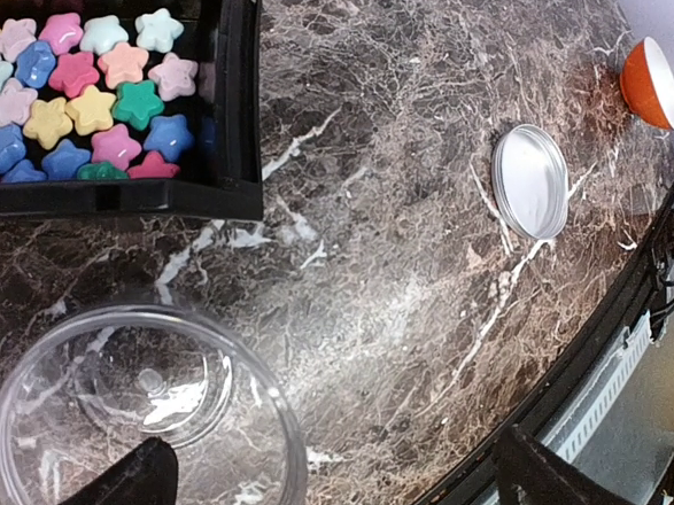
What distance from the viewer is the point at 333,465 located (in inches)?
7.92

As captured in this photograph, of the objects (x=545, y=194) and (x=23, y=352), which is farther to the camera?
(x=545, y=194)

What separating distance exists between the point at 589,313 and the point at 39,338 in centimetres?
40.6

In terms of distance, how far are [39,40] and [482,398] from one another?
1.093 ft

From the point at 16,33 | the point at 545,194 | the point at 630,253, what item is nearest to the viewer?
the point at 16,33

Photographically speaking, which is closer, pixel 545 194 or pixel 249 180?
pixel 249 180

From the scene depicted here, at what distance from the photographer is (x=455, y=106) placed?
0.795ft

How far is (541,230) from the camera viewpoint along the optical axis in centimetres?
27.4

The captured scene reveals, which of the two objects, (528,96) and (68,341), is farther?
(528,96)

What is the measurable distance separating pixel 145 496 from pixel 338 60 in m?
0.219

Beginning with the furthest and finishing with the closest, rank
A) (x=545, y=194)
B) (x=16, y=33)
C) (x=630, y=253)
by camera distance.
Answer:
(x=630, y=253) → (x=545, y=194) → (x=16, y=33)

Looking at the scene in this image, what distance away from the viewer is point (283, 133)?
19.3 cm

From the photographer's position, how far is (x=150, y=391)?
163 mm

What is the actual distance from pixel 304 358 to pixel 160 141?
0.126 meters

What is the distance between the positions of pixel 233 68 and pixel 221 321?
0.372 ft

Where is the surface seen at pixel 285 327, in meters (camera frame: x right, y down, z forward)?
(-0.026, 0.037, 0.192)

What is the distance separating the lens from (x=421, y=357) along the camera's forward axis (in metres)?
0.227

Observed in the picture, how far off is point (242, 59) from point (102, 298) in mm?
122

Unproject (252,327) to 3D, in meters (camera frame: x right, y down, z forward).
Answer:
(-0.041, 0.036, 0.185)

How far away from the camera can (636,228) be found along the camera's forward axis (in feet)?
1.195

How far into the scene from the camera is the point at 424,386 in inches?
8.96

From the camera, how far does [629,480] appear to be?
387mm

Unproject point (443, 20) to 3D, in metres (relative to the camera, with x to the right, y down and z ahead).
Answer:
(0.078, -0.167, 0.243)
